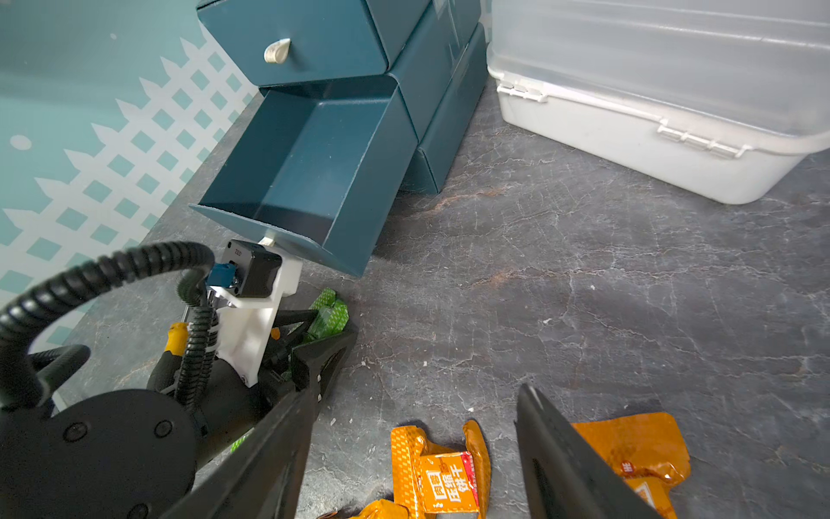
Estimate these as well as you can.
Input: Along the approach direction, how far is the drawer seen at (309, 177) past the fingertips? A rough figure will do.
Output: 0.27 m
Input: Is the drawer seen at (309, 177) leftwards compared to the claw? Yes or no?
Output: yes
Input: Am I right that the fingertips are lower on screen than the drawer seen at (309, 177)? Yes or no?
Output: yes
